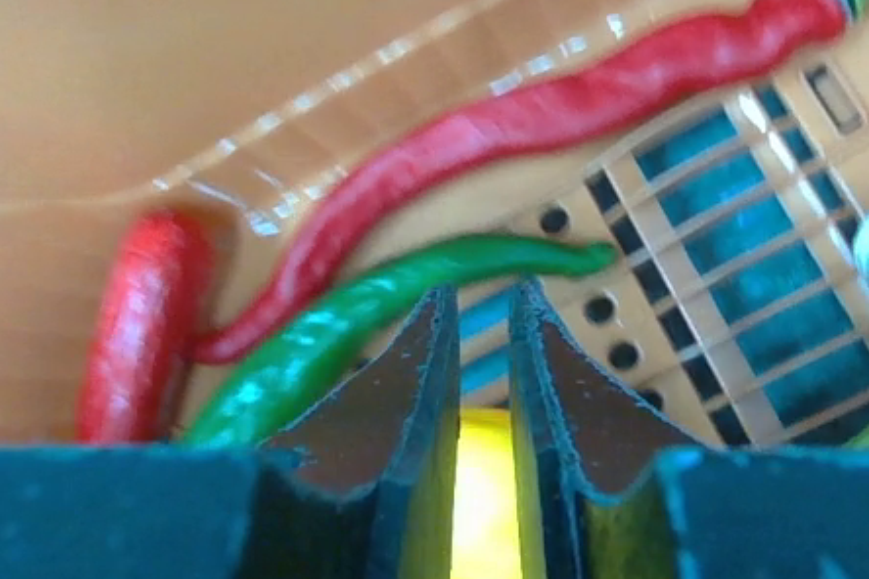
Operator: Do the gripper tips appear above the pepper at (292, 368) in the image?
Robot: yes
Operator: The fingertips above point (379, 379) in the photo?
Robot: yes
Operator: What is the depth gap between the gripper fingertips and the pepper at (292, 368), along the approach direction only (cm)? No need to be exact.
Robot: 3 cm
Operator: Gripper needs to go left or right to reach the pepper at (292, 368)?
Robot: left
